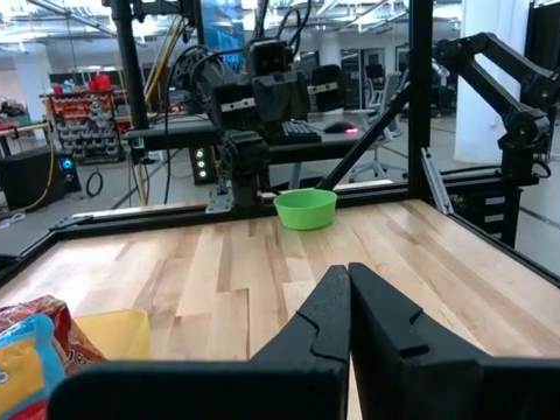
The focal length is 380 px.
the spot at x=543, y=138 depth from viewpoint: 747 millimeters.
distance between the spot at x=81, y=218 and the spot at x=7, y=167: 4252 millimeters.
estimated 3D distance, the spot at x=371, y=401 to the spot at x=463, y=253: 515 millimeters.
